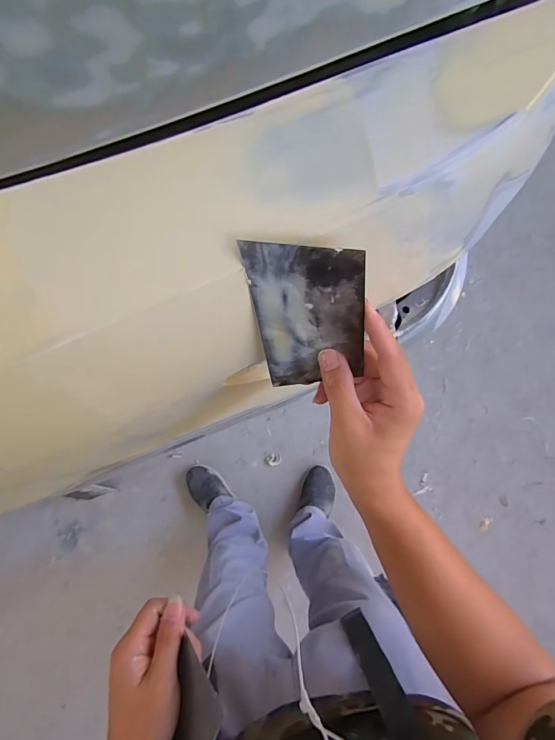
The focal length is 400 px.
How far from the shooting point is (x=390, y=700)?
1.397 feet

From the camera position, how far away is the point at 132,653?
0.345 metres

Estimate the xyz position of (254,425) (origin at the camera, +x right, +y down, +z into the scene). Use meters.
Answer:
(-0.069, 0.170, 1.238)

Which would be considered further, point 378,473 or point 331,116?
point 378,473

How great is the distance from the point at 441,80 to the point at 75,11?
0.686ft

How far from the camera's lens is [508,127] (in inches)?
9.77

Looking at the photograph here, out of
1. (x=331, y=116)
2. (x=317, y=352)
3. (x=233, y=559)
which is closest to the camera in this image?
(x=331, y=116)

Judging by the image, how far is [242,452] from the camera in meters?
1.242

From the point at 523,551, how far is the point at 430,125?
137.2 centimetres

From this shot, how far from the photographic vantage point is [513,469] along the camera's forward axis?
123.2 cm

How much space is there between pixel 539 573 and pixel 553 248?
0.989m

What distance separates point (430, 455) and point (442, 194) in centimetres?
110.4

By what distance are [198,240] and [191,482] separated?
1.058 meters

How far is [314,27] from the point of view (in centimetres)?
22.8

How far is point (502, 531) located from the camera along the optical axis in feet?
4.043

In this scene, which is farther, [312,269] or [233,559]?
[233,559]

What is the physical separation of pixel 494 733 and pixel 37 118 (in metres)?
0.534

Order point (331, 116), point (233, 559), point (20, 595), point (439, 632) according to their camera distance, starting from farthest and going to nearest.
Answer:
point (20, 595)
point (233, 559)
point (439, 632)
point (331, 116)

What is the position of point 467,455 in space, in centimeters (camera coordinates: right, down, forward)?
(58.0, 26.0, 122.6)

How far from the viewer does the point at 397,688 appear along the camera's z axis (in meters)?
0.435

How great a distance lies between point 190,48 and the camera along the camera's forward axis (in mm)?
225

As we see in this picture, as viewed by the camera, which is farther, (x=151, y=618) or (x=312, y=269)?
(x=151, y=618)

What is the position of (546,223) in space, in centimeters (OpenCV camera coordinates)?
(80.7, -43.9, 120.5)
